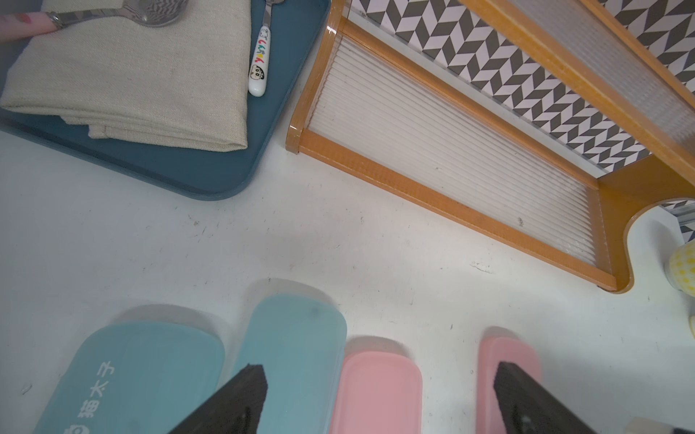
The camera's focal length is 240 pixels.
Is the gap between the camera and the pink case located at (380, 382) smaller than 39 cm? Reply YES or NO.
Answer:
YES.
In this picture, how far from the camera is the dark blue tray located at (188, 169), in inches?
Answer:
8.2 in.
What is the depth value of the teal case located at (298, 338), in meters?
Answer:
0.201 m.
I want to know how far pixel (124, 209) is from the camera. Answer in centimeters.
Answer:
18.9 cm.
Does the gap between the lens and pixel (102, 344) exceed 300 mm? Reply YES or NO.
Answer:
NO.
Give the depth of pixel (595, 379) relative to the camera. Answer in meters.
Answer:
0.325 m.
